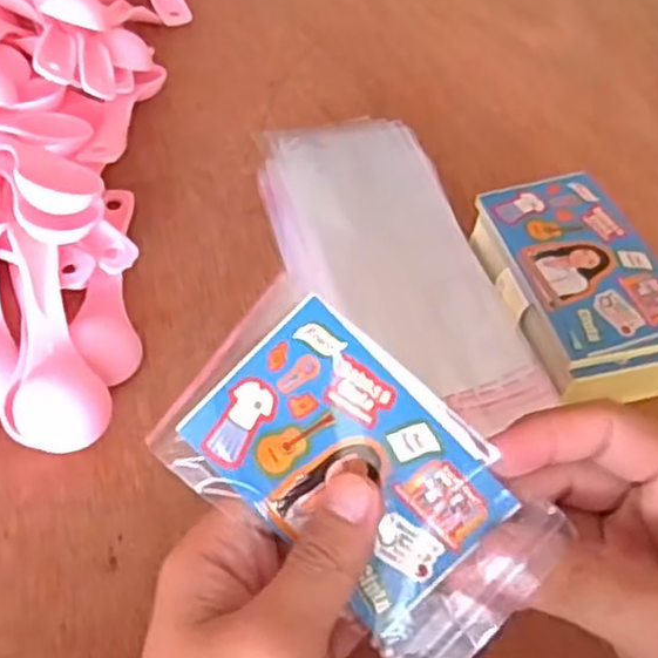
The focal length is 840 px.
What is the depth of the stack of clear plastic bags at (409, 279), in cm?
39.5
